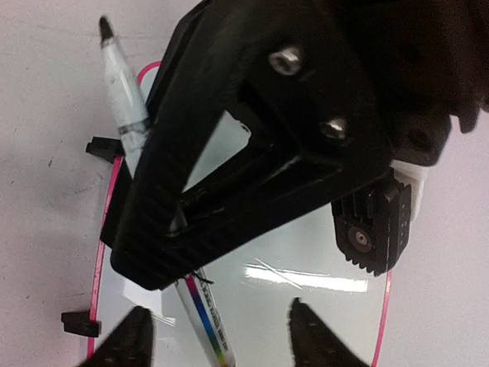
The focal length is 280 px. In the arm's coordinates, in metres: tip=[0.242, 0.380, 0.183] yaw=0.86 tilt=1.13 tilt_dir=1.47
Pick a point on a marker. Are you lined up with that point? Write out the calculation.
Marker: at (129, 106)
Spot straight below the gripper: (23, 252)
Gap right in the image ≈ -0.042 m (measured in the arm's xy plane; from this camera angle, the point appears right of the landing spot)
Gap up in the image ≈ 0.066 m
Image right, in the arm's axes = (cos(yaw), sin(yaw)) = (cos(0.86), sin(0.86)) = (0.652, 0.758)
Image up, in the arm's axes = (-sin(yaw), cos(yaw)) = (-0.758, 0.652)
Move = gap right × image right + gap up × image up = -0.042 × (0.652, 0.758) + 0.066 × (-0.758, 0.652) = (-0.077, 0.011) m
Goal = tip + move = (0.242, 0.380) + (-0.077, 0.011) = (0.165, 0.391) m
Distance to move = √((-0.077)² + 0.011²) = 0.078 m
Lined up (within 0.02 m)? 0.078 ≥ 0.02, so no
